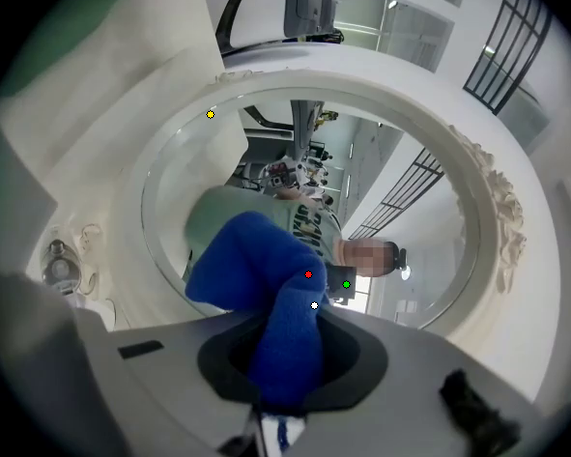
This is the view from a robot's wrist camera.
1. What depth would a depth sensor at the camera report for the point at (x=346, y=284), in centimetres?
46.5 centimeters
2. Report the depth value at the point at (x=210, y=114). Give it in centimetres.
27.5 centimeters
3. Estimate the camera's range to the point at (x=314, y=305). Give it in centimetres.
8.3 centimeters
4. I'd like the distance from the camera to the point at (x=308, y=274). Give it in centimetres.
9.6 centimeters
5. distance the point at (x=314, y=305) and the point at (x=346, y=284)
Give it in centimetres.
45.2 centimeters
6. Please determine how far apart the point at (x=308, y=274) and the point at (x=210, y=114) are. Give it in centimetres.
39.7 centimeters
